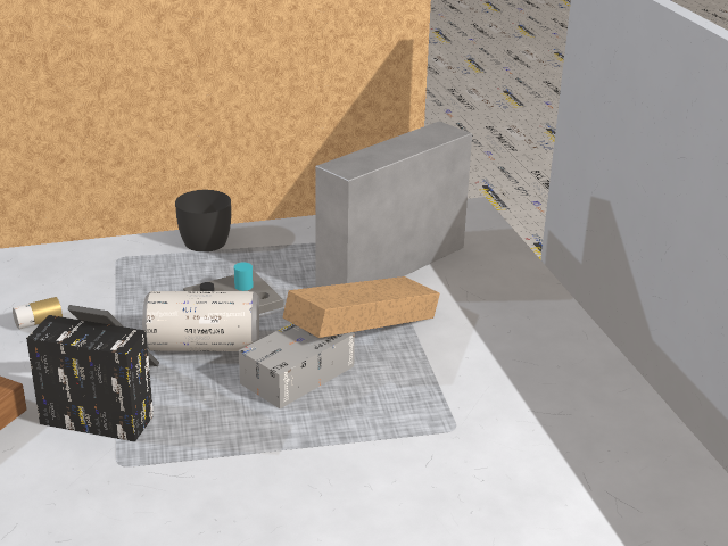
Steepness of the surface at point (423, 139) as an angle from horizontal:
0°
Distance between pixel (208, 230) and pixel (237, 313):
0.245 metres
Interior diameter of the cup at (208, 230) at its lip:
0.069 metres
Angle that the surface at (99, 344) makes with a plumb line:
89°
